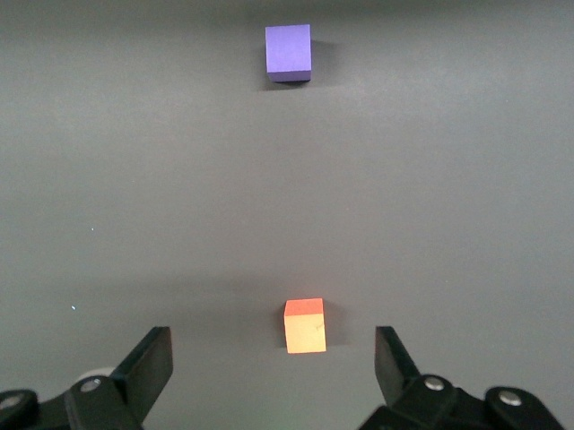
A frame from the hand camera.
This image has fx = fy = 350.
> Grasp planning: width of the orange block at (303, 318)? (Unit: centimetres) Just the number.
5.9
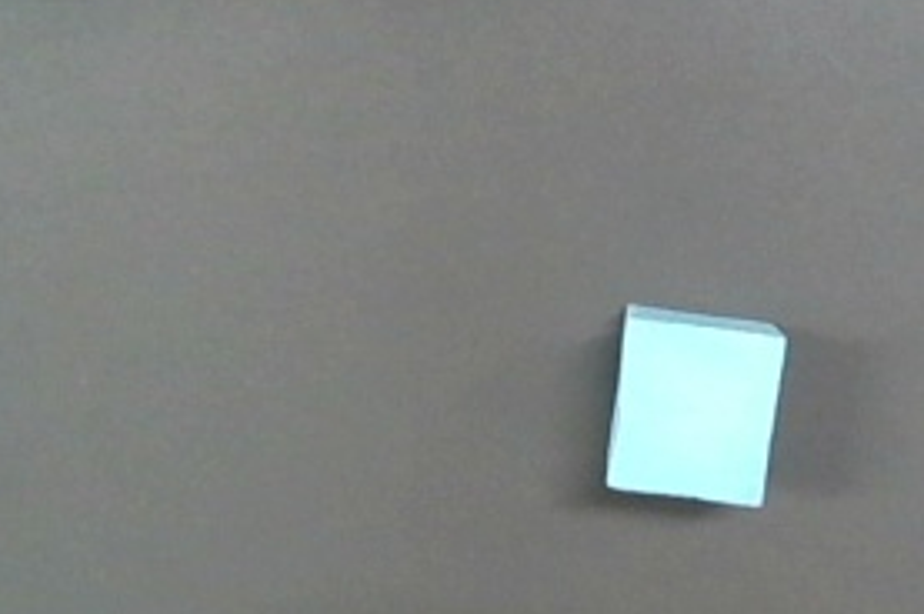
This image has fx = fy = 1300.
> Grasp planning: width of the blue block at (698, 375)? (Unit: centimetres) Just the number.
6.1
